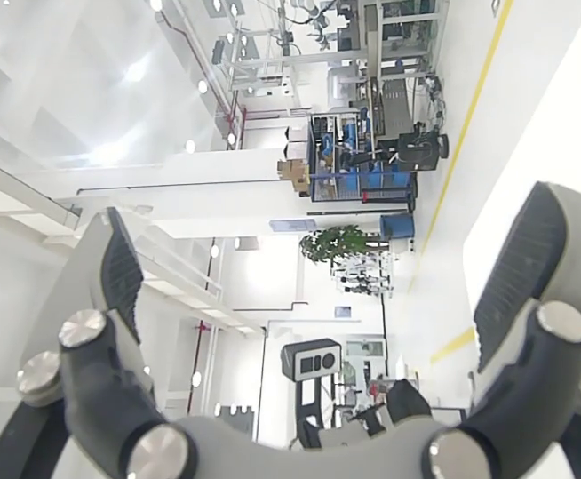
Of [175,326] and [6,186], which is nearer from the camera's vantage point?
[6,186]

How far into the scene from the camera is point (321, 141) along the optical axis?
529.9cm

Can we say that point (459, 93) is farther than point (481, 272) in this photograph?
Yes

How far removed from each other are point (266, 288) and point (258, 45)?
4.467 meters

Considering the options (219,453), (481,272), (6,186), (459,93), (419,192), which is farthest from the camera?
(419,192)

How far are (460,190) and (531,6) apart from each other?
1.742 m

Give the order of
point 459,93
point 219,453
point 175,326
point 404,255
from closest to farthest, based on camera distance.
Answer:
point 219,453 → point 459,93 → point 404,255 → point 175,326

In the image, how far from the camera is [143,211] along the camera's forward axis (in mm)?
5858

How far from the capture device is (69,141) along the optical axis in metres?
5.142

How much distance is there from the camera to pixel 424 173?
4901mm

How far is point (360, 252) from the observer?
6.192m

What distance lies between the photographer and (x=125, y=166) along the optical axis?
19.209 ft

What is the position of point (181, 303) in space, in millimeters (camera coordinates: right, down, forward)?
(-1867, 1043, 7253)

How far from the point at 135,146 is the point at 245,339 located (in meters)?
4.061

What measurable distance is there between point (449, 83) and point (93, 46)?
4.670 metres

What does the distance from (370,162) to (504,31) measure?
108.89 inches

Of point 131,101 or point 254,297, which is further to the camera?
point 254,297

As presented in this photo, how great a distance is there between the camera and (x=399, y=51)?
4.023 m

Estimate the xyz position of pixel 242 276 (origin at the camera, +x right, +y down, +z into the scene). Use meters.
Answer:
(-0.895, 0.642, 7.870)

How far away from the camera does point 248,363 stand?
776.9cm

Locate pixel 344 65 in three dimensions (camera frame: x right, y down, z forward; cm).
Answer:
(63.6, -204.6, 433.5)

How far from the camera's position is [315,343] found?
497 millimetres

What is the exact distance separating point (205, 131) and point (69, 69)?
2.620m
